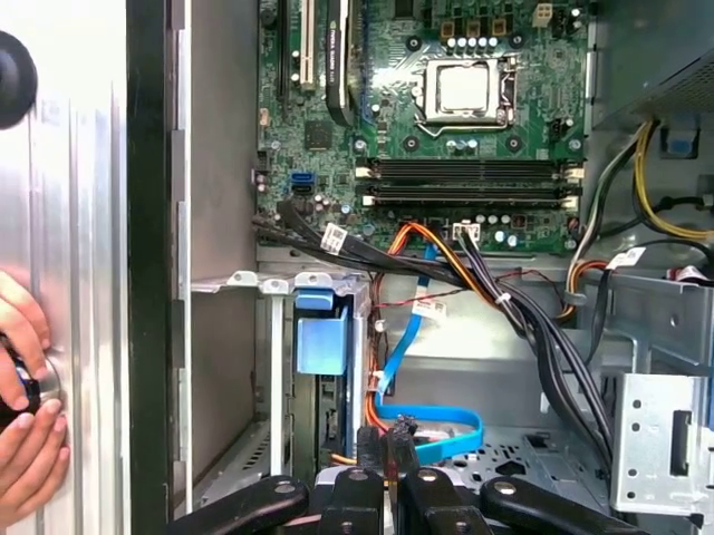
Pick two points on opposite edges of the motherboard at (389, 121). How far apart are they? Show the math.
True span ≈ 24.1 cm
Opposite edges: (259, 118), (584, 127)
Apparent span = √((584 − 259)² + (127 − 118)²) = 325 px
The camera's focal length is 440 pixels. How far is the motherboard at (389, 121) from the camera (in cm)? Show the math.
Distance = focal length × true span ÷ apparent span = 440 × 24.1 ÷ 325 = 32.6 cm
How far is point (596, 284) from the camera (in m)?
0.285
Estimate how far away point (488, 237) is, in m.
0.328
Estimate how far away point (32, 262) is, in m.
0.397
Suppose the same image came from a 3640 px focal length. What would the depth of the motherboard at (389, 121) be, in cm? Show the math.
Distance = focal length × true span ÷ apparent span = 3640 × 24.1 ÷ 325 = 269.9 cm
